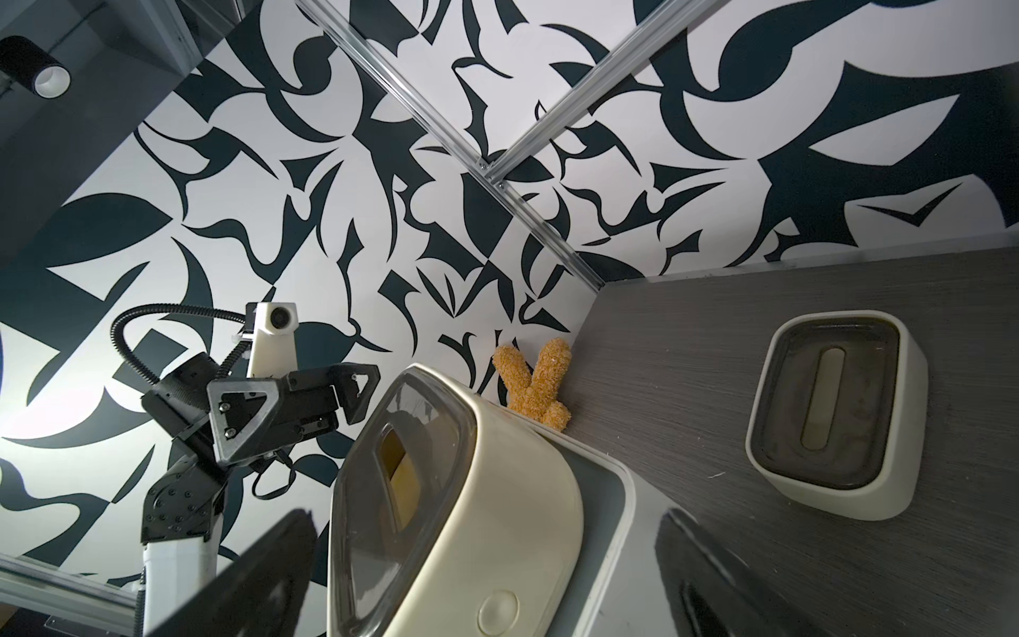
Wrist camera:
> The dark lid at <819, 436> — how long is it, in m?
It comes to about 0.182 m.
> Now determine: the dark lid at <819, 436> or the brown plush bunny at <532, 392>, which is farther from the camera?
Looks like the brown plush bunny.
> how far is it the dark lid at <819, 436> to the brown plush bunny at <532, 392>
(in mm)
About 488 mm, straight-line.
